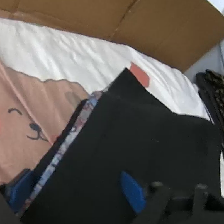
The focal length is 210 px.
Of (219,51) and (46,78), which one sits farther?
(219,51)

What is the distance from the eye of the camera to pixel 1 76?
198mm

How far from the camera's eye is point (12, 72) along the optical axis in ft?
0.69

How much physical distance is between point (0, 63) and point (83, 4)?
0.22 meters

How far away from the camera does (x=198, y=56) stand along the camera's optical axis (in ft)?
1.47

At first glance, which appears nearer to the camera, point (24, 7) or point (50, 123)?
point (50, 123)

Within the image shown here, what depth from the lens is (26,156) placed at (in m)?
0.17

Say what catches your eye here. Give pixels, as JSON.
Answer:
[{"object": "black garment", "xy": [135, 129]}]

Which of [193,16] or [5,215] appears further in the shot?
[193,16]

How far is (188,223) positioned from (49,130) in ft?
0.53

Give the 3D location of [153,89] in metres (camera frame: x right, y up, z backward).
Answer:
(0.075, 0.041, -0.368)

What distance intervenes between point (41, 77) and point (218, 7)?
44.0 centimetres

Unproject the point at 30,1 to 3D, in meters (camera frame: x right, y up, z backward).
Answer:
(-0.142, 0.211, -0.326)

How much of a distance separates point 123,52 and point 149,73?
0.06m

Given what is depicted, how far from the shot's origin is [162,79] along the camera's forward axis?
0.40m

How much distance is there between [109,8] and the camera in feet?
1.19

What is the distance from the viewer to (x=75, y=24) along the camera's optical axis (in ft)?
1.24

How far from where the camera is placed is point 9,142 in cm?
16.4
